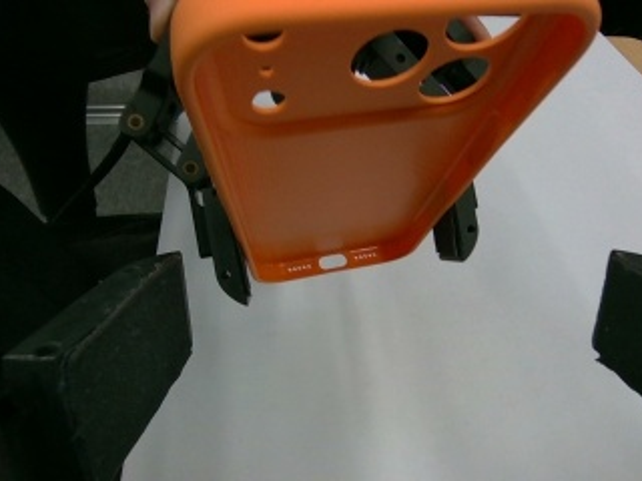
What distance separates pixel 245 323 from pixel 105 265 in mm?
192

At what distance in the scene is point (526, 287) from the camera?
0.933ft

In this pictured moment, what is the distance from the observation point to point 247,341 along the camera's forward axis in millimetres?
255

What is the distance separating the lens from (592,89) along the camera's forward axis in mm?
447

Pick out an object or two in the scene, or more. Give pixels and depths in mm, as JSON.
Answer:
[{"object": "orange phone case", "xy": [350, 189], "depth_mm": 137}]

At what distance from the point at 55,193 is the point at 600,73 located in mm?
651

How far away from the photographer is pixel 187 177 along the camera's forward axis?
145 millimetres

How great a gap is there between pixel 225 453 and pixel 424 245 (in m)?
0.180

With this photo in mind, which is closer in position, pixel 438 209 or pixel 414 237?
pixel 438 209

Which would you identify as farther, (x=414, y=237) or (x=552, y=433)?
(x=552, y=433)

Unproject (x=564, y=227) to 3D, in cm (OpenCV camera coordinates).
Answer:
(18.7, -1.0, 32.0)

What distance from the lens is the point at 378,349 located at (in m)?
0.253

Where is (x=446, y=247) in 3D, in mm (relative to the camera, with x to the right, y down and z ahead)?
(49, 3, 166)

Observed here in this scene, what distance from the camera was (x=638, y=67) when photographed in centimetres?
52.6

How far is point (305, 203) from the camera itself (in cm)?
14.1

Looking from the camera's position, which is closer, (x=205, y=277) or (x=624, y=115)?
(x=205, y=277)

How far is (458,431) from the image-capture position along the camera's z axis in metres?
0.226

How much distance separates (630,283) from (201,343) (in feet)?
0.725
